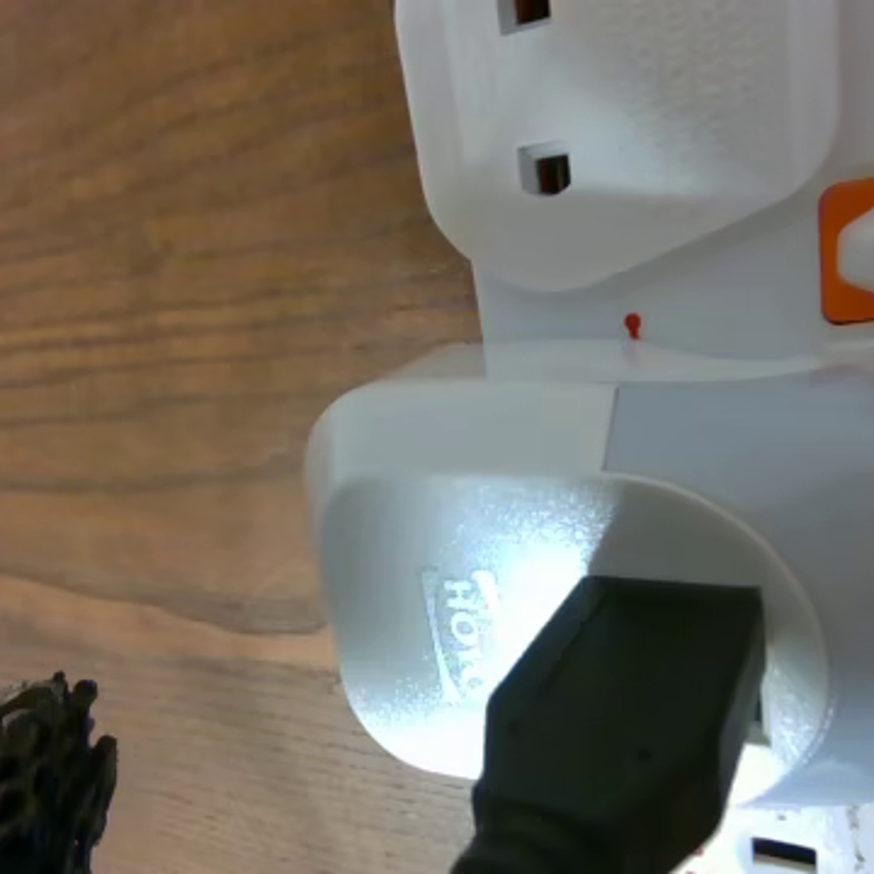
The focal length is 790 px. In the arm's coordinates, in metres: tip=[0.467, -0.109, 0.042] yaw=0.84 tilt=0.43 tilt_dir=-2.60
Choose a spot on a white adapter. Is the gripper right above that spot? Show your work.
White adapter: pixel (741, 178)
Where the gripper would land: (455, 722)
Gap right in the picture: about 0.025 m
Gap up in the picture: about 0.063 m
Picture right, in the arm's axes = (cos(yaw), sin(yaw)) = (cos(0.84), sin(0.84)) = (0.667, 0.745)
Picture up, in the arm's axes = (-sin(yaw), cos(yaw)) = (-0.745, 0.667)
Move = gap right * picture right + gap up * picture up = 0.025 * (0.667, 0.745) + 0.063 * (-0.745, 0.667) = (-0.030, 0.061) m
Target = tip + move = (0.467, -0.109) + (-0.030, 0.061) = (0.437, -0.048) m
Length of the move = sqrt((-0.030)^2 + 0.061^2) = 0.068 m
Lined up (within 0.02 m)? 0.068 >= 0.02, so no
